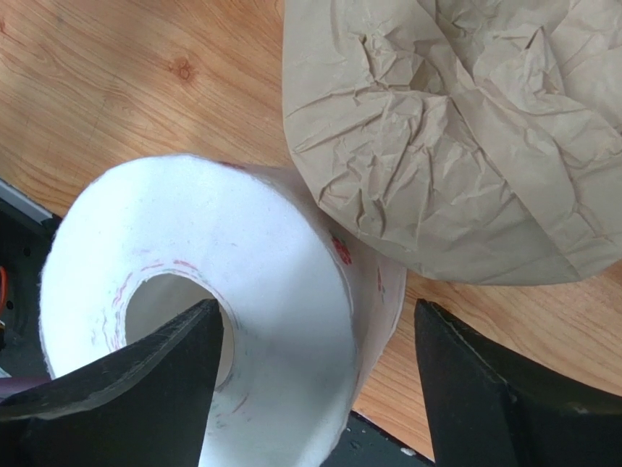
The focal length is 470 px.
Input: If the brown kraft roll at pixel (502, 142) is dragged toward the white paper towel roll at pixel (295, 283), which side of the brown kraft roll at pixel (502, 142) leads, right or left?
Output: left
Input: Reading across the image the way English is read, which one comes later, the white paper towel roll at pixel (295, 283) or the brown kraft roll at pixel (502, 142)?
Output: the brown kraft roll
